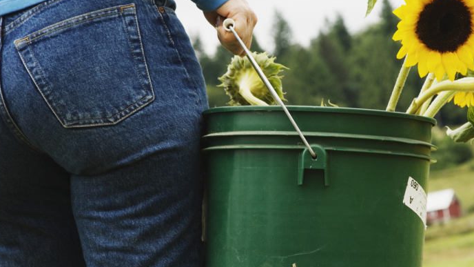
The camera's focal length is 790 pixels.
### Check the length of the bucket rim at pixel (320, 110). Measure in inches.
Approximately 11.5 in.

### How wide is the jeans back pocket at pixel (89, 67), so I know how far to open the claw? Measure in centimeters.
Around 14.0 cm, I'd say.

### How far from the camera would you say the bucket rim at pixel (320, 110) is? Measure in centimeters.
The depth is 99.4 cm.

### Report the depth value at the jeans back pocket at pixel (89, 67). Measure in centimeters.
Estimated at 94.1 cm.

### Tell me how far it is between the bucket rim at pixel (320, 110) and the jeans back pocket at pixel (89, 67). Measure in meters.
Looks like 0.281 m.

